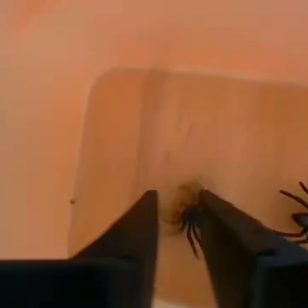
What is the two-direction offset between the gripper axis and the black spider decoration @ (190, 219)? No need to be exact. 0.01 m to the right and 0.02 m down.
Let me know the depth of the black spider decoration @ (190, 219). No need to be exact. 0.13 m.
